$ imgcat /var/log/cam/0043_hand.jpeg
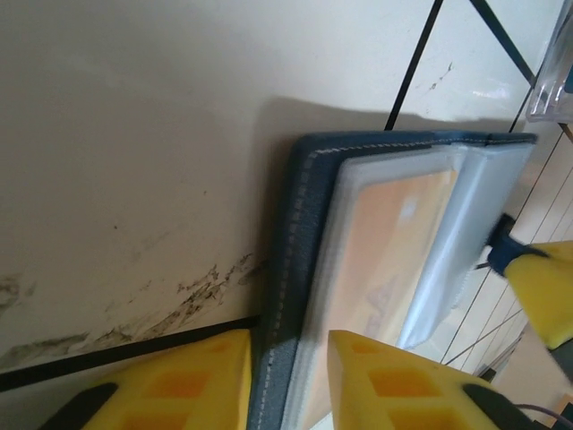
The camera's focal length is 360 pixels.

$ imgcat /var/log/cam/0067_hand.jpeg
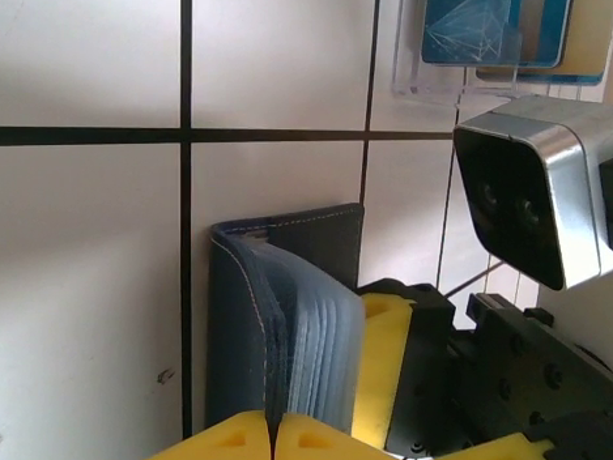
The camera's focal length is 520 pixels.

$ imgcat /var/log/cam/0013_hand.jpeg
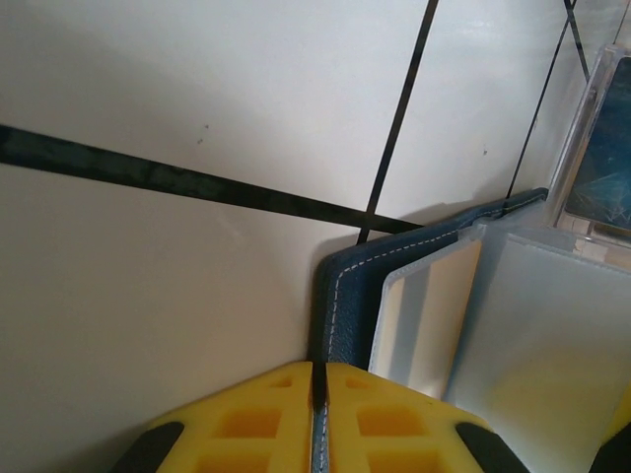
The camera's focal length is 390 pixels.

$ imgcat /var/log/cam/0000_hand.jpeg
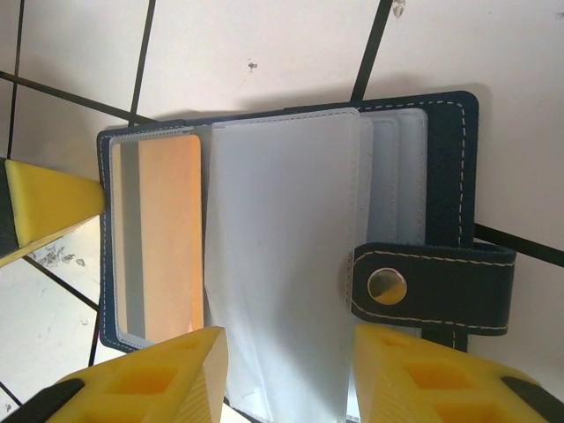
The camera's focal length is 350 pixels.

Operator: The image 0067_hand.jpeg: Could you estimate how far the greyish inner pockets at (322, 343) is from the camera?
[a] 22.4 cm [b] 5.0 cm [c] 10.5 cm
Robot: [c] 10.5 cm
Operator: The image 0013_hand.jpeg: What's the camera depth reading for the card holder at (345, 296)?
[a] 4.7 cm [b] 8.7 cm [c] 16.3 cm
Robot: [b] 8.7 cm
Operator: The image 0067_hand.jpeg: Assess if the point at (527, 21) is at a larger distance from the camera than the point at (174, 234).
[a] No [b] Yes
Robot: [b] Yes
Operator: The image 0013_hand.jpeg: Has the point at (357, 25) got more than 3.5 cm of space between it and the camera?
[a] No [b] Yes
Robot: [b] Yes
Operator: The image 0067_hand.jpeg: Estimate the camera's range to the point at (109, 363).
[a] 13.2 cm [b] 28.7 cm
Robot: [a] 13.2 cm
